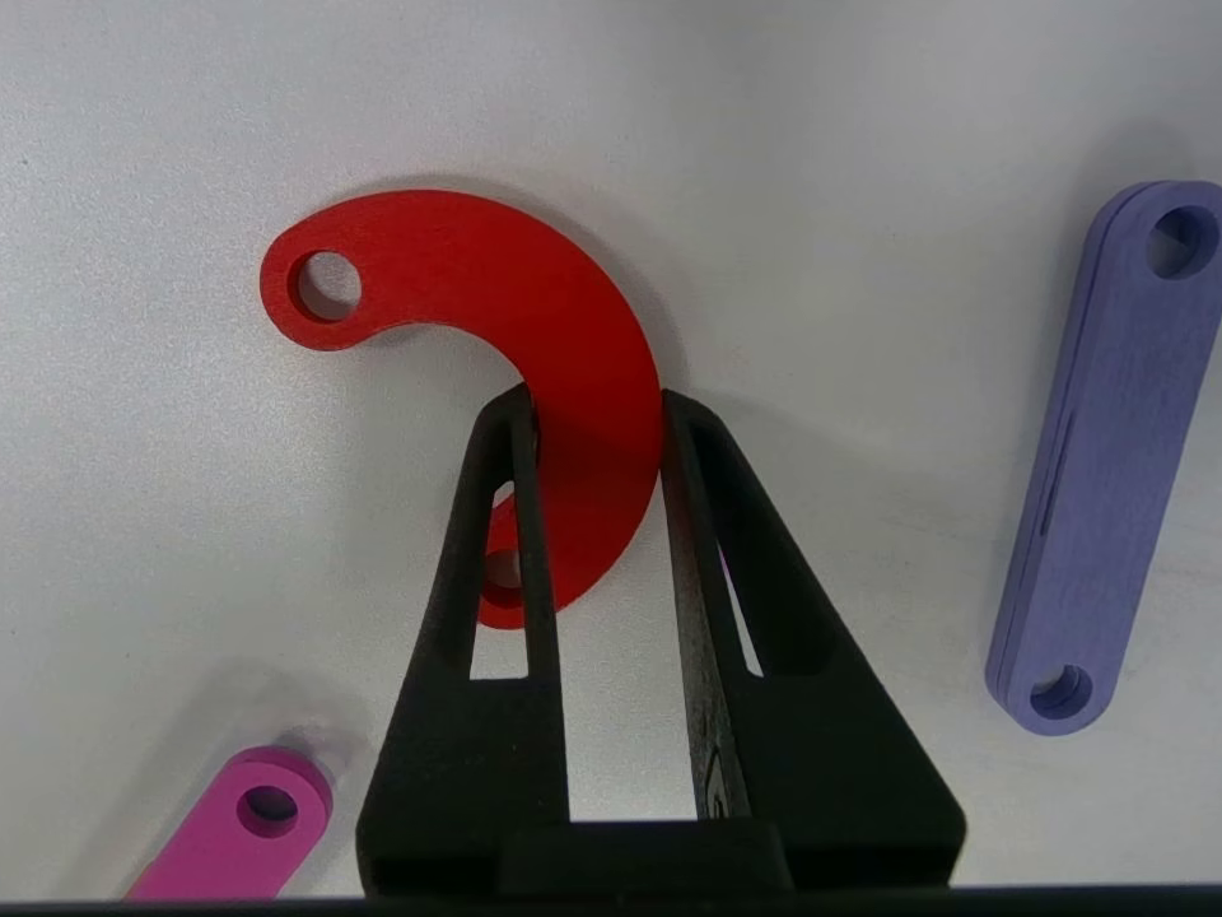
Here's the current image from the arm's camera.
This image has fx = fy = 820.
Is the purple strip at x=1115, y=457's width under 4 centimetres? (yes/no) yes
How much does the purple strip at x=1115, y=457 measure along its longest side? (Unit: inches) Roughly 3.4 inches.
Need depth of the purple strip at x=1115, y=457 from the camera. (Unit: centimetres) Looks like 12.2 centimetres.
